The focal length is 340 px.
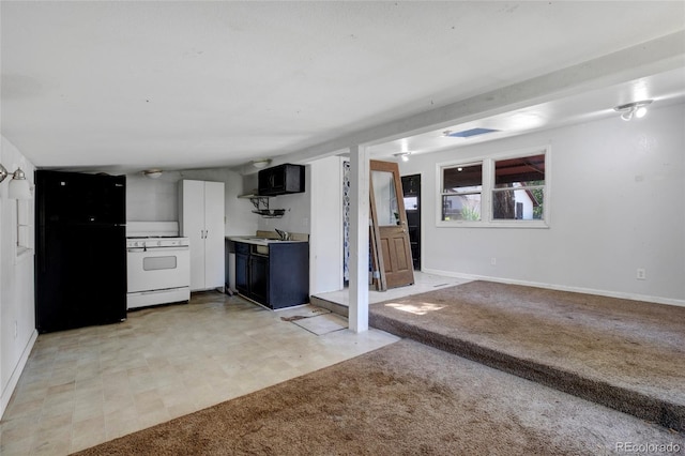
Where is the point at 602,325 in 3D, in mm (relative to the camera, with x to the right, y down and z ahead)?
(2551, 963, 3314)

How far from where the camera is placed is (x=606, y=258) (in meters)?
4.54

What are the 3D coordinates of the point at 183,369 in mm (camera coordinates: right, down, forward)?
(-1341, 1197, 2846)

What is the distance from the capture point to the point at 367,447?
1866 mm

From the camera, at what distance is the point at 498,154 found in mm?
5559

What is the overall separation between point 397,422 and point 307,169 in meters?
3.57

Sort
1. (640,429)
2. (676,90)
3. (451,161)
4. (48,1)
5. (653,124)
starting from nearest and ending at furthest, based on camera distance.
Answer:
(48,1) < (640,429) < (676,90) < (653,124) < (451,161)

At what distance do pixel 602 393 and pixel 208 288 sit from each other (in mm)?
5293

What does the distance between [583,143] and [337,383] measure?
462 cm

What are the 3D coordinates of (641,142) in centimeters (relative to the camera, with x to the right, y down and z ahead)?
(378, -108, 426)

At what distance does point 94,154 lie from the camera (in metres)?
3.49

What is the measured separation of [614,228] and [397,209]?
2.93 metres

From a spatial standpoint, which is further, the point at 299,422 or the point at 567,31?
the point at 299,422

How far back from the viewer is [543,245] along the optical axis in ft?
16.7

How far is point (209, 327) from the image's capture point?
3.99m

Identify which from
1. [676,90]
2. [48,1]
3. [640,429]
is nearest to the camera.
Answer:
[48,1]

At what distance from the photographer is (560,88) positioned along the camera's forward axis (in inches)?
80.8

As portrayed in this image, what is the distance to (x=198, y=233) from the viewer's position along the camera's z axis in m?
5.56

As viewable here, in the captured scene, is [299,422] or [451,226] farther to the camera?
[451,226]

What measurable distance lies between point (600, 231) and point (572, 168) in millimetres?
953

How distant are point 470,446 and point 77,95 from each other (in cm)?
290

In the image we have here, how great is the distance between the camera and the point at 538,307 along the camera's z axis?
400cm

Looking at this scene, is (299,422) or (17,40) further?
(299,422)
